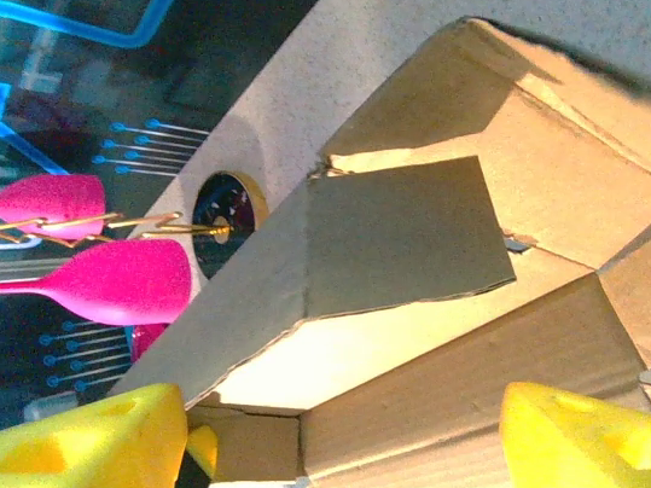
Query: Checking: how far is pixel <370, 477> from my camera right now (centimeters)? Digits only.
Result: 32.8
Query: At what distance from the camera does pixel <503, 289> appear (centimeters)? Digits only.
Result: 23.1
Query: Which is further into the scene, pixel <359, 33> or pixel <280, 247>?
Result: pixel <359, 33>
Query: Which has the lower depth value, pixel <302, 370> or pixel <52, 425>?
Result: pixel <52, 425>
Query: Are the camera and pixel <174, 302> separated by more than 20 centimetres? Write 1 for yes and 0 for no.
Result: 1
